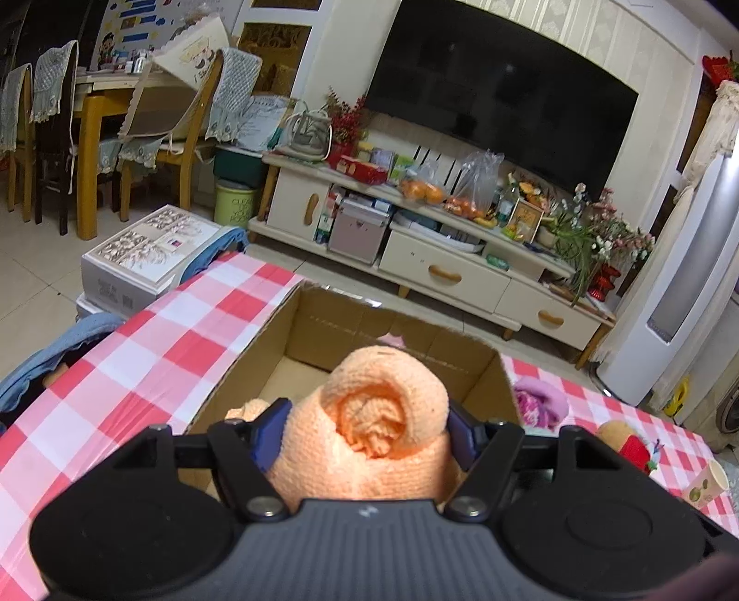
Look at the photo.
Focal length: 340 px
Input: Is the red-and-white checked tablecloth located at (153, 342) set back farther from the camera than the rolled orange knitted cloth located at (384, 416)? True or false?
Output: true
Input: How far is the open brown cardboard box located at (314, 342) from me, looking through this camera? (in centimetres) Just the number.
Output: 34.9
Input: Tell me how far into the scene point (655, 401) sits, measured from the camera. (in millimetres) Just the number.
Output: 1225
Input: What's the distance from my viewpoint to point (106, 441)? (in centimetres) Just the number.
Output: 21.0
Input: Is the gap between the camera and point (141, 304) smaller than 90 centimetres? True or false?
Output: true
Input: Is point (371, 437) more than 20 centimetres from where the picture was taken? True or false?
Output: false
